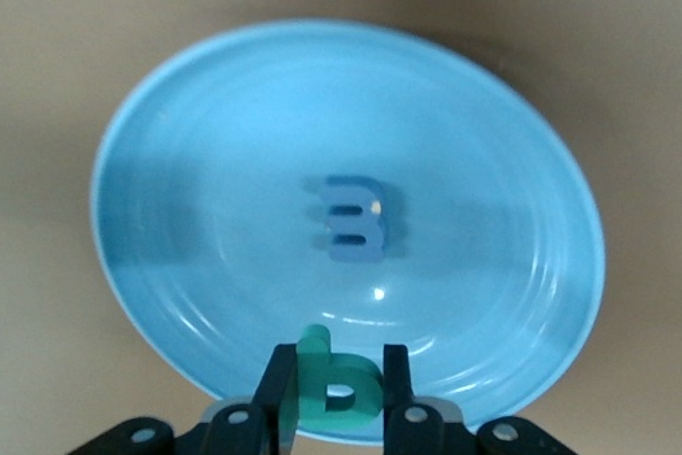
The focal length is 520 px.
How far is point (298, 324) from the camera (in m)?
0.241
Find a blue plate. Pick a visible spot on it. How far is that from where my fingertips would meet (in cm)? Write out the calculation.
Where the fingertips would meet: pixel (339, 374), depth ≈ 16.4 cm
Blue plate: pixel (208, 199), depth ≈ 21.5 cm
Ahead = object depth - fingertip depth = 21.5 - 16.4 = 5.1 cm
Right of the fingertips ≈ -5.7 cm
Down from the fingertips ≈ -5.3 cm
Distance = √(ahead² + right² + down²) = √(5.1² + (-5.7)² + (-5.3)²) = 9.3 cm
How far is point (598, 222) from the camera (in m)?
0.173
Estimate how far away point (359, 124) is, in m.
0.191
